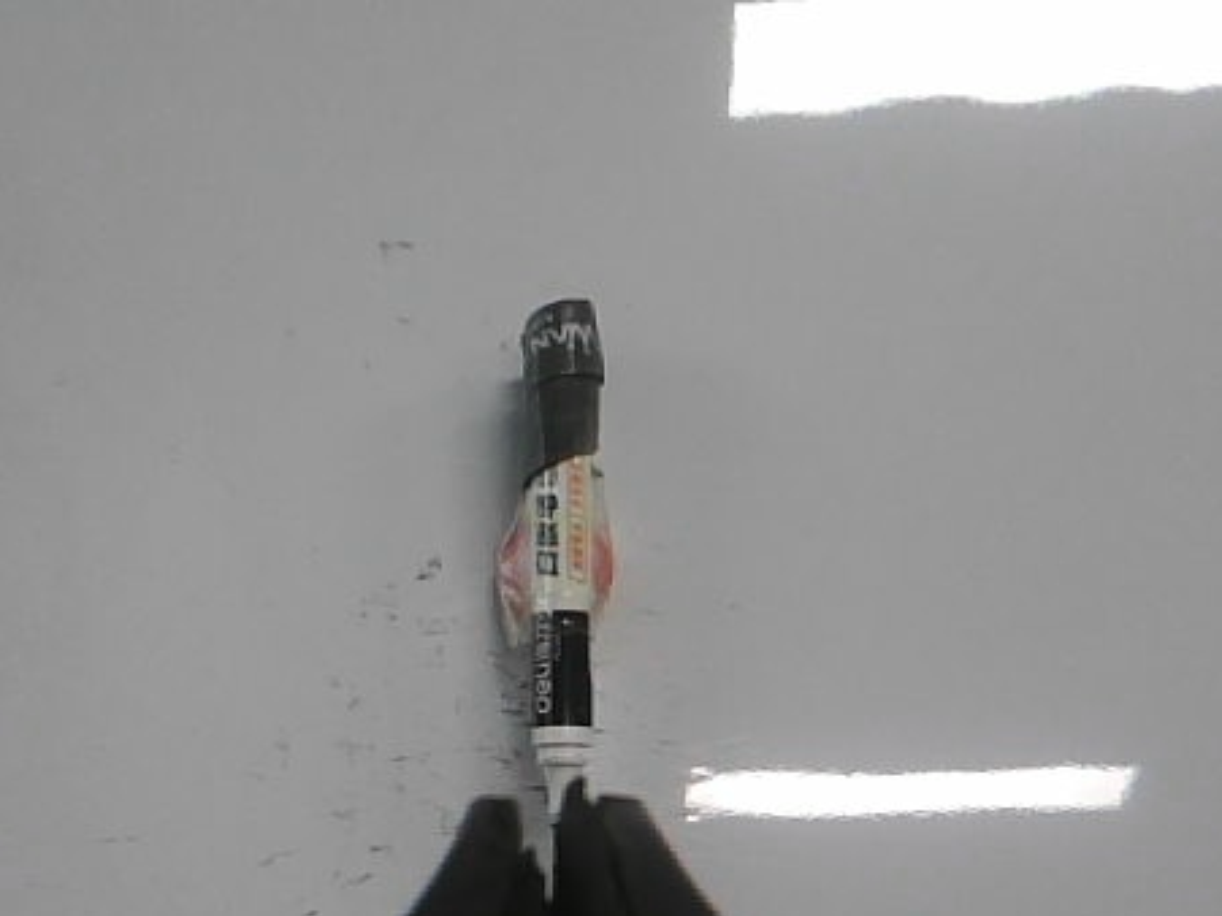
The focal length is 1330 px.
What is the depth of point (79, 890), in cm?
33.3
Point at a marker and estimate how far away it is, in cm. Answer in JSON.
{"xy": [556, 556], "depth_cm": 30.8}
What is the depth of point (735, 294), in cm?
36.4
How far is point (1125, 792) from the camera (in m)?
0.334
